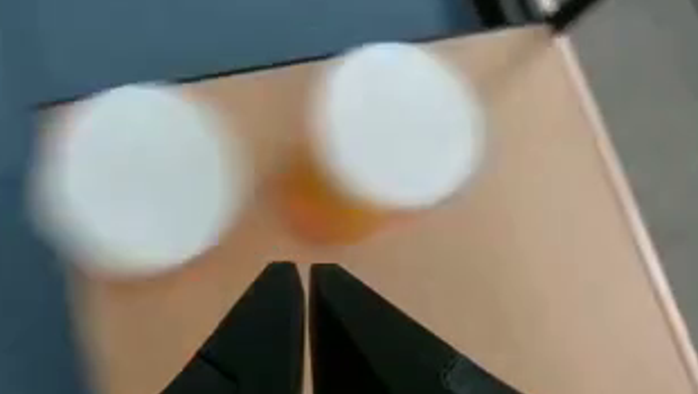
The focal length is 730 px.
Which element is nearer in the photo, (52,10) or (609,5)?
(52,10)

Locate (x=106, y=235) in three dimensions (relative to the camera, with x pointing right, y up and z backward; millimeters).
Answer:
(-56, -9, -163)

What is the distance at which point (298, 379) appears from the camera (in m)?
0.07

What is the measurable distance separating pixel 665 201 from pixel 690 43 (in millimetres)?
341

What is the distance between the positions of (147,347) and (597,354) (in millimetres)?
151

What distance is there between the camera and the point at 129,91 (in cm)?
17.0

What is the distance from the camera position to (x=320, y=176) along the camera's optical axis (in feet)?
0.63

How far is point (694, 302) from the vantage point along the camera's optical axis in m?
1.33

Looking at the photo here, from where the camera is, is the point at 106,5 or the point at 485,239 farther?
the point at 106,5

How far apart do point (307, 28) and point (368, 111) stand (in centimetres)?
13.8

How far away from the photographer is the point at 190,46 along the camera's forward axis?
0.970 feet

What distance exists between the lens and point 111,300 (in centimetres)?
21.8

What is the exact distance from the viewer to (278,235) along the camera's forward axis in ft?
0.79

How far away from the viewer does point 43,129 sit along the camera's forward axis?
26.8 centimetres

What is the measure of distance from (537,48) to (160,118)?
6.80 inches

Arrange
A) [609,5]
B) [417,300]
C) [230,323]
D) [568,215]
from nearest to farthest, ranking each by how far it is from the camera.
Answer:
[230,323], [417,300], [568,215], [609,5]

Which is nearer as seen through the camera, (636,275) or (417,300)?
(417,300)

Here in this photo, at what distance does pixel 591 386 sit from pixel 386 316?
0.635 feet

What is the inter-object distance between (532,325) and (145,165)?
0.15 m

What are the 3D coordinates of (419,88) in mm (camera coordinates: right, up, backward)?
(18, 28, -195)

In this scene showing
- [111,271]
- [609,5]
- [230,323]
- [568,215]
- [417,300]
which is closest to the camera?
[230,323]

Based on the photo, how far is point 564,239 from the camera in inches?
10.70

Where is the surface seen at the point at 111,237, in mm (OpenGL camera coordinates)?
(-55, -9, -163)
